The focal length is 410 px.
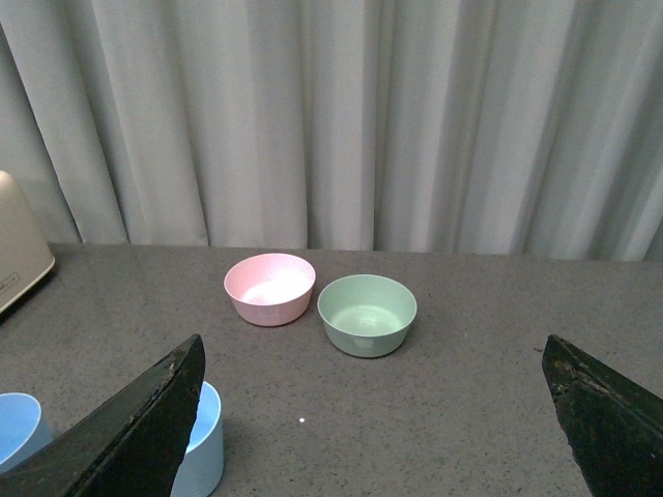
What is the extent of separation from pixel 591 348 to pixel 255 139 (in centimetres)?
52.7

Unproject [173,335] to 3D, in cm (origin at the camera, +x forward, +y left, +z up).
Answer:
(51.8, 20.0, -10.4)

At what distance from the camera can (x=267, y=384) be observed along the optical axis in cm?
44.9

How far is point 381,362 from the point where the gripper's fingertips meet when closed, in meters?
0.393

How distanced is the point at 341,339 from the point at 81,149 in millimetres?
490

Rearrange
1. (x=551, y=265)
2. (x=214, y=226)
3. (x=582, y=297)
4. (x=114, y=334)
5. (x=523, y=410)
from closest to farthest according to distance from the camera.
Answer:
(x=523, y=410)
(x=114, y=334)
(x=582, y=297)
(x=551, y=265)
(x=214, y=226)

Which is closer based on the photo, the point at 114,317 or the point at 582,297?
the point at 114,317

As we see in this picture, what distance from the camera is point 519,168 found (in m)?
0.634

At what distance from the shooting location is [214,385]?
447 mm

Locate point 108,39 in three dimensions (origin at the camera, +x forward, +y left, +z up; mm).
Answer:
(538, 295, 282)

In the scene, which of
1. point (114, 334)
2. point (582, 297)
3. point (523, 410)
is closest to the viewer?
point (523, 410)

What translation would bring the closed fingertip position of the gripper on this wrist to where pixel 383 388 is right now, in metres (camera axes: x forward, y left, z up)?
(0.343, -0.048, -0.123)

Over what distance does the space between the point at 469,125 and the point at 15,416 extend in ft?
2.141

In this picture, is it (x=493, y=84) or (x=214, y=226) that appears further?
(x=214, y=226)

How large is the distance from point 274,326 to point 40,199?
0.474 m

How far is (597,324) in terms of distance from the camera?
0.535 m

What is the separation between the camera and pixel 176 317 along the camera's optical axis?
55.0cm

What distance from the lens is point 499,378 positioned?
1.495ft

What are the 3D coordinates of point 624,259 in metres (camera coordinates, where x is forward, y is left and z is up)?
(0.691, -0.494, -0.010)

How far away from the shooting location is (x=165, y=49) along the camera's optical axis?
1.855 feet

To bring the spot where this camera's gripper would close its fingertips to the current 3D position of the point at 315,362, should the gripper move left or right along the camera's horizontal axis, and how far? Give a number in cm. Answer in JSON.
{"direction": "left", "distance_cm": 2.7}

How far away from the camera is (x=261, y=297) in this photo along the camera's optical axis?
22.96 inches

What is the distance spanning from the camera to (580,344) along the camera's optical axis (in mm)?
504

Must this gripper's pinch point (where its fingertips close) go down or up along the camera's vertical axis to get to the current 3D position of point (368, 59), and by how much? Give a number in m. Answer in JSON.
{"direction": "up", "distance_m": 0.284}

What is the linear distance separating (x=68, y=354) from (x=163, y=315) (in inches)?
4.54

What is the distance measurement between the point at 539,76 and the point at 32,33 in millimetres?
673

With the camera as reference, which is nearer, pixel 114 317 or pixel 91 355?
pixel 91 355
